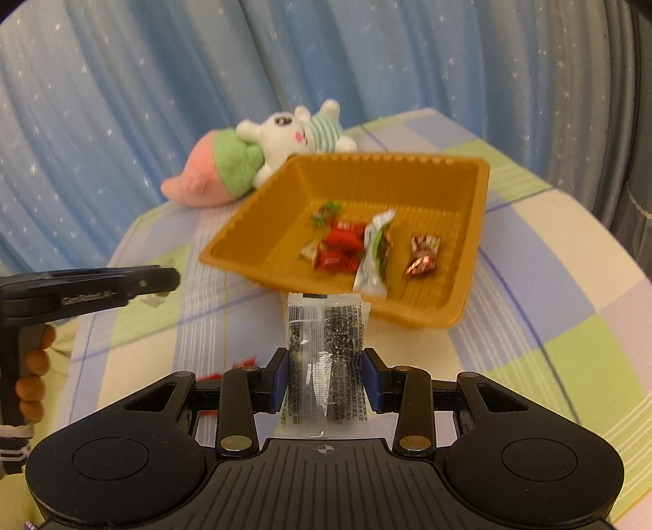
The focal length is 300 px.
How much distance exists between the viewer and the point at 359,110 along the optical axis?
66.6 centimetres

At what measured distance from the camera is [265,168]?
49.1cm

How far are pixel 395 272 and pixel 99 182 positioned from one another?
2.721ft

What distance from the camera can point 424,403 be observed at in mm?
74

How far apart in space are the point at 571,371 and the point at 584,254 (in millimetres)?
142

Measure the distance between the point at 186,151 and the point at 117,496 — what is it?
0.811 metres

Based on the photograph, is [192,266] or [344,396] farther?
[192,266]

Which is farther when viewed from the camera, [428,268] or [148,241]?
[148,241]

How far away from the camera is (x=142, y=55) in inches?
18.17

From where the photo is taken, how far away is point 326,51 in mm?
576

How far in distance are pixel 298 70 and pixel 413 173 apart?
45.6cm

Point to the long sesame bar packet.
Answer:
[326,359]

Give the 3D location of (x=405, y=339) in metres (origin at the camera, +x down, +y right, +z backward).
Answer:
(0.050, 0.071, -0.260)

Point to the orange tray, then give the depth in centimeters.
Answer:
(475,228), 23.0 centimeters

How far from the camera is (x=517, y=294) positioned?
9.75 inches

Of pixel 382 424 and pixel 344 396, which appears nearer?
pixel 344 396

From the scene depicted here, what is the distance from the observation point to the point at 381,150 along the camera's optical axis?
0.503 metres

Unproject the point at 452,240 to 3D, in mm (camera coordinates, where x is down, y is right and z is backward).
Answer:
(-46, 140, -313)

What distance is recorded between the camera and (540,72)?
0.601 metres
